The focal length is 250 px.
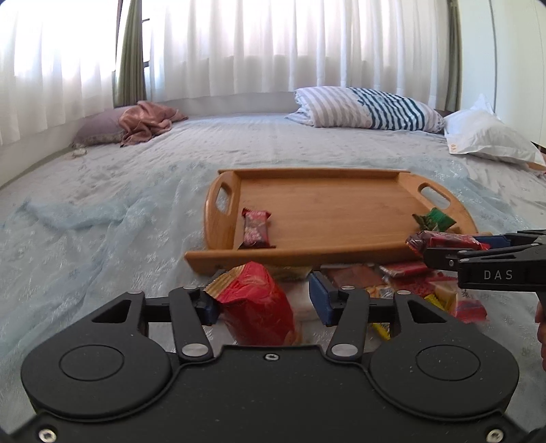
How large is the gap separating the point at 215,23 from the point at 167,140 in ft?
3.407

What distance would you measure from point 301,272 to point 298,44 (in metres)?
1.642

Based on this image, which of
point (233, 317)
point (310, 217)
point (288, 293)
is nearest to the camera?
point (233, 317)

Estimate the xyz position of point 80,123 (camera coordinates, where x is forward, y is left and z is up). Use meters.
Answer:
(0.977, 0.988, 0.471)

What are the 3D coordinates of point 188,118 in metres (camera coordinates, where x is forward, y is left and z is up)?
(1.485, 0.531, 0.612)

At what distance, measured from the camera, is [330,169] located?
45.5cm

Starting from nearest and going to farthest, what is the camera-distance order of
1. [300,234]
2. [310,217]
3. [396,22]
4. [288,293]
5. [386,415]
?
[386,415] → [288,293] → [300,234] → [310,217] → [396,22]

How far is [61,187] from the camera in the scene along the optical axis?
1.564 ft

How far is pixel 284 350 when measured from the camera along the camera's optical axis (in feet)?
0.202

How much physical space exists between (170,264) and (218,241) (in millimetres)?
57

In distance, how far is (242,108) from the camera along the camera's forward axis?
5.163ft

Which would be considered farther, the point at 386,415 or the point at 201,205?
the point at 201,205

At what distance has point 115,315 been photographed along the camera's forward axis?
7.7cm

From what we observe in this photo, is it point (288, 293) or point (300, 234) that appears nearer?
point (288, 293)

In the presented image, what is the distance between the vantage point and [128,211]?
303 mm

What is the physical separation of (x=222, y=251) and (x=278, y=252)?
0.052 meters

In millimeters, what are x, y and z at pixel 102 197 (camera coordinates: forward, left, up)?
(399, 314, 32)

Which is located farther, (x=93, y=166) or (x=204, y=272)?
(x=93, y=166)

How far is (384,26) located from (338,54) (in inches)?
17.93

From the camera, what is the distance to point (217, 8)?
4.005 ft

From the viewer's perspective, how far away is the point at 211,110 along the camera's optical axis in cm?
156.7

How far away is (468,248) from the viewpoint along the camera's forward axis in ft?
0.593

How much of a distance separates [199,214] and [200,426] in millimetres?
322
